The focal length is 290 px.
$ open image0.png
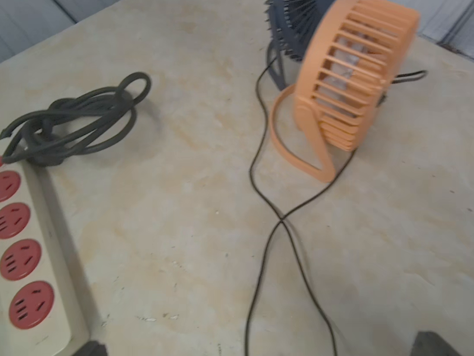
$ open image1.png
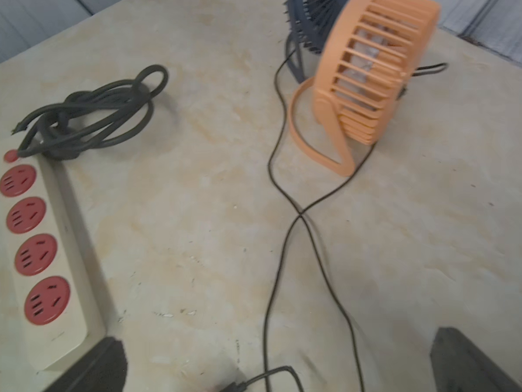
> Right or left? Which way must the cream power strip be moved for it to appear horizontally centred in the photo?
Right
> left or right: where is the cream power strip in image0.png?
Left
